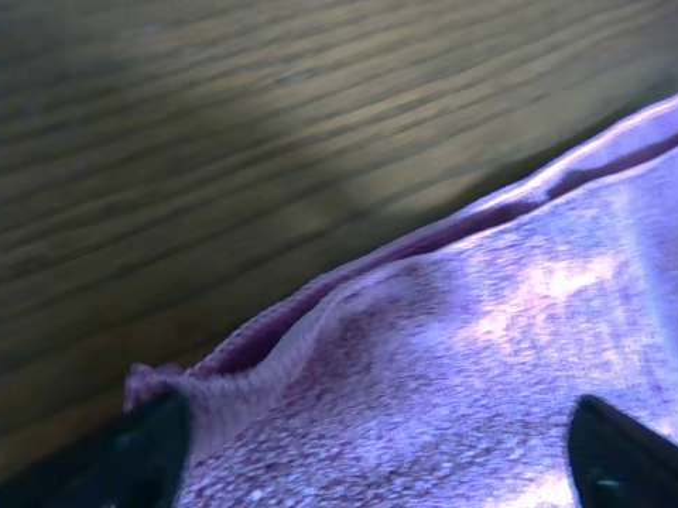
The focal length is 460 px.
Question: What distance is the surface at (x=434, y=127) from the camera at? Answer in a sentence.
Answer: Seen from the camera, the surface at (x=434, y=127) lies at a depth of 15.4cm.

Question: Please tell me the depth of the surface at (x=468, y=35) as seen from the camera. Answer in a sentence.
Answer: From the lens, the surface at (x=468, y=35) is about 16.4cm away.

Question: In this picture, how far from the camera is the surface at (x=21, y=158)? Answer in a sentence.
Answer: The camera's distance to the surface at (x=21, y=158) comes out to 11.3cm.

